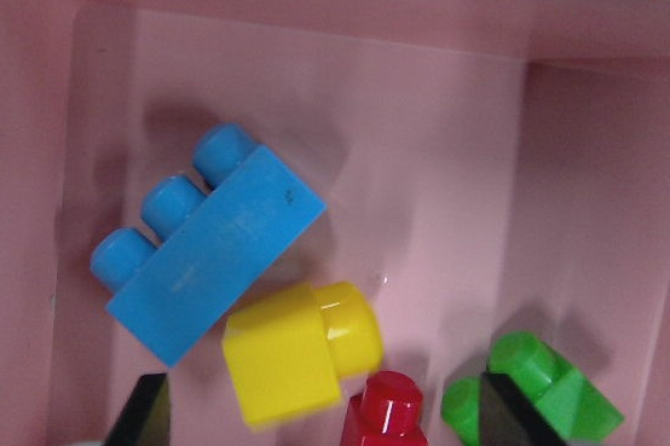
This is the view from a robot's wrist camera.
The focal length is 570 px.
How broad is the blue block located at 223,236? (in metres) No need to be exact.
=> 0.06
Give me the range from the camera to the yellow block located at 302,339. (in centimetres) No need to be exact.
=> 23
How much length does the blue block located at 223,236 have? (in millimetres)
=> 93
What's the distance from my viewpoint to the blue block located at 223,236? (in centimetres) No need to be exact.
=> 23
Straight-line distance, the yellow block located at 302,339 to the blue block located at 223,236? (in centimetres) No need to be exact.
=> 5
